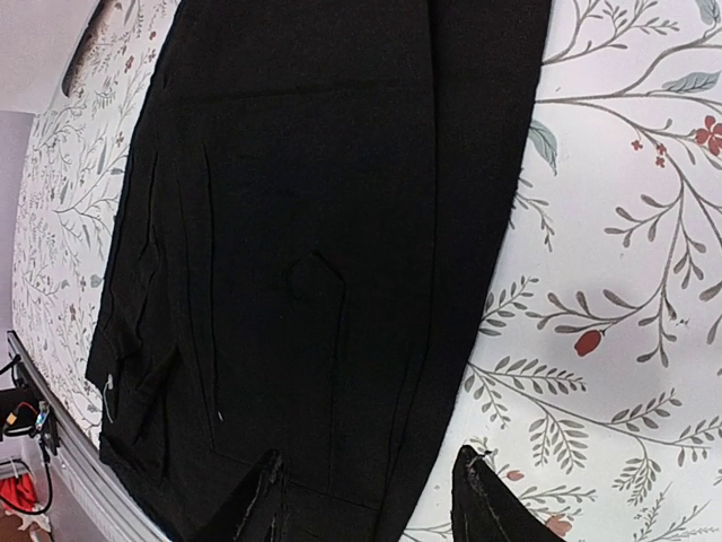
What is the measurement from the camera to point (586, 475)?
117mm

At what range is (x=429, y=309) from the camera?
0.464 ft

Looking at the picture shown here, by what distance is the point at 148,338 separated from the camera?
219mm

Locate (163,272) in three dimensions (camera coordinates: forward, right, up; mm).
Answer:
(215, -123, -2)

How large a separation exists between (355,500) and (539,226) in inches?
5.53

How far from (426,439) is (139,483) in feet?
0.836

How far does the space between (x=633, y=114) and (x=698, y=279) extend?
65 mm

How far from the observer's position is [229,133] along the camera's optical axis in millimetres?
189

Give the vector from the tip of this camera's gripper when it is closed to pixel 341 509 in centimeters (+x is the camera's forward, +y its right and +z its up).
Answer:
(6.3, -1.2, -6.0)

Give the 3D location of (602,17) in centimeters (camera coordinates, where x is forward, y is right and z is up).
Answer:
(11.2, 9.8, 10.2)

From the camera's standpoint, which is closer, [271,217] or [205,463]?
[271,217]

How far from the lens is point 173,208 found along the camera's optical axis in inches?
8.28

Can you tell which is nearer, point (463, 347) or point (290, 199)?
point (463, 347)

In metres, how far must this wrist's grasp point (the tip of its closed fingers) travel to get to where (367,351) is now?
0.063

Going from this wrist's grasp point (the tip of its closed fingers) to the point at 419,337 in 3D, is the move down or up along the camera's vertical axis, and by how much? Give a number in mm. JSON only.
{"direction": "up", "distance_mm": 27}

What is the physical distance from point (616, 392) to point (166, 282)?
9.29 inches

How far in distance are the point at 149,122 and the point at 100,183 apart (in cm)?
10.5

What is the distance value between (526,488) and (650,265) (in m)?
0.098

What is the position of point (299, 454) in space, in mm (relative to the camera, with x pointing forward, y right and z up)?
(167, -30, -88)

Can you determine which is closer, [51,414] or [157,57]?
[157,57]

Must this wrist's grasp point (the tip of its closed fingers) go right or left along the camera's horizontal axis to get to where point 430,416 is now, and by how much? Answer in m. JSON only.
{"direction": "right", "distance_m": 0.025}

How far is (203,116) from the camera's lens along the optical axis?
0.650 feet

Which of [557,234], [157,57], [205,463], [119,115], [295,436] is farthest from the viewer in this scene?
[119,115]

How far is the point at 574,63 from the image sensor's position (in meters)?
0.120

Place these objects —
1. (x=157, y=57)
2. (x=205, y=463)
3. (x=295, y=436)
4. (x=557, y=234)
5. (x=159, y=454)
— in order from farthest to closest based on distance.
(x=157, y=57)
(x=159, y=454)
(x=205, y=463)
(x=295, y=436)
(x=557, y=234)

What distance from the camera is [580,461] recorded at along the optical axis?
119 mm

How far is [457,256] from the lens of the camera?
138 mm
